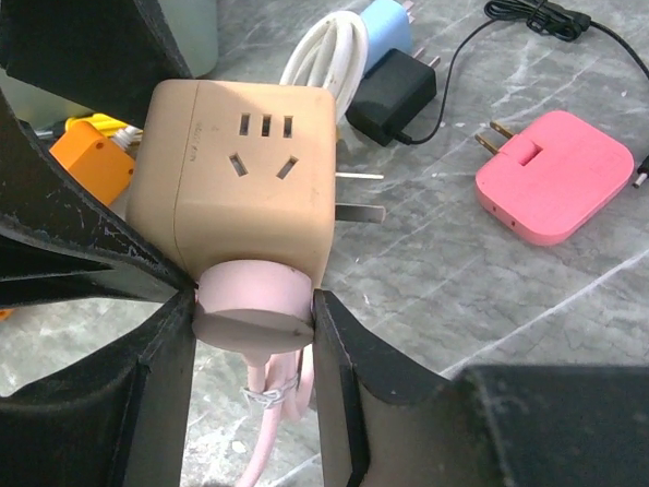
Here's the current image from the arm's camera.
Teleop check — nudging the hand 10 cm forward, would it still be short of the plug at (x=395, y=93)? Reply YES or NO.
YES.

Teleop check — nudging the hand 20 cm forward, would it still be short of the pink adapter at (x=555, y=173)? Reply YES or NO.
NO.

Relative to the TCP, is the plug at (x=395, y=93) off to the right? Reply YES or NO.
YES.

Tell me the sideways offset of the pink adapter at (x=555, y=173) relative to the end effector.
Right 150 mm.

